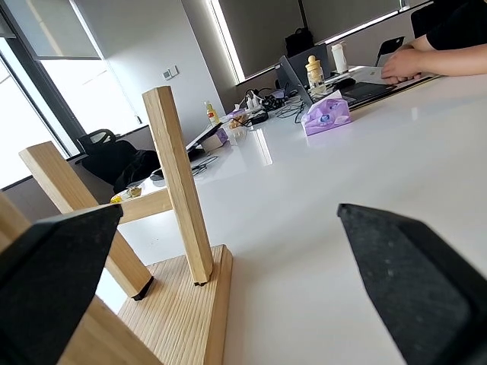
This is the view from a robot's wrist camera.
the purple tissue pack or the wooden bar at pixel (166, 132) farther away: The purple tissue pack
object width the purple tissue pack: 85 mm
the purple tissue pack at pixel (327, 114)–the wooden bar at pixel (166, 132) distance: 553 mm
